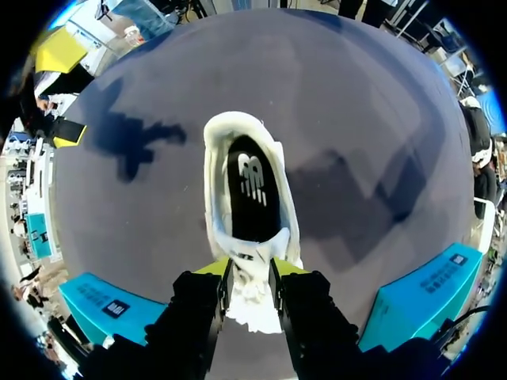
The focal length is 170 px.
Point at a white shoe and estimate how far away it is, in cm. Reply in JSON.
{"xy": [252, 229], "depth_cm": 19.3}
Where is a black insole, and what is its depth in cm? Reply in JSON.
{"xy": [252, 184], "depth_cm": 18.8}
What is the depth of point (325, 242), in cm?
22.1
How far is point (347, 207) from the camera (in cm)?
21.6
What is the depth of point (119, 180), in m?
0.250
